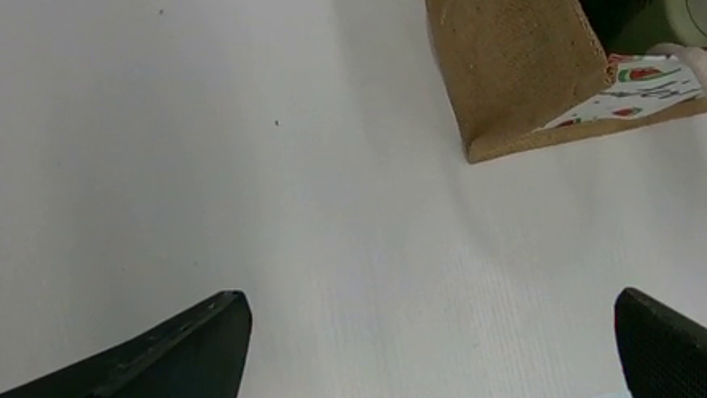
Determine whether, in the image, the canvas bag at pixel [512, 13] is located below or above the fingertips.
Above
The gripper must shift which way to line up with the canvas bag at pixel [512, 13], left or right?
Right
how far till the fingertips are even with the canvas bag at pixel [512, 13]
210 millimeters
